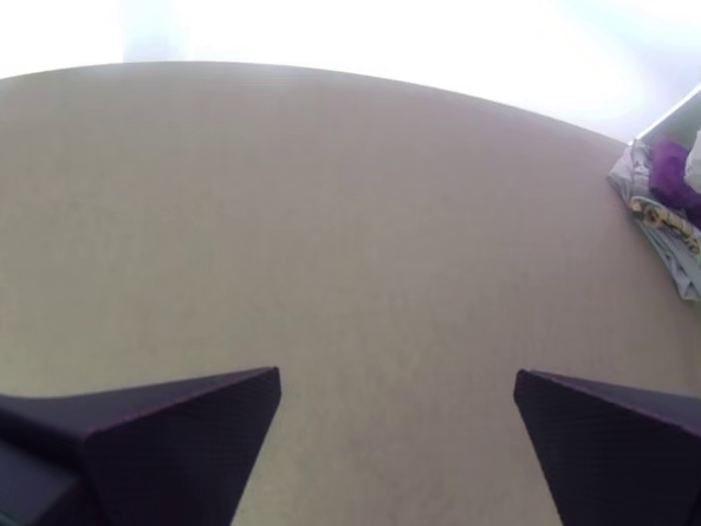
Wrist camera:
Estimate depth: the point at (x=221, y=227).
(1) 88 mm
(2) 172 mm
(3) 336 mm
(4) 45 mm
(3) 336 mm
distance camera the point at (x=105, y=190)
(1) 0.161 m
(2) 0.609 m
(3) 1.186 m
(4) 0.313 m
(4) 0.313 m
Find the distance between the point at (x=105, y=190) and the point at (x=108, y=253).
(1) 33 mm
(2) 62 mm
(2) 62 mm
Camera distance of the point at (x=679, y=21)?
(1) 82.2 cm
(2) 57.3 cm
(2) 57.3 cm
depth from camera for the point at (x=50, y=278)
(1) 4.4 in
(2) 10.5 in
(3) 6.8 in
(2) 10.5 in
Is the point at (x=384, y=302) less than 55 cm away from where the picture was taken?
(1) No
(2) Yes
(2) Yes
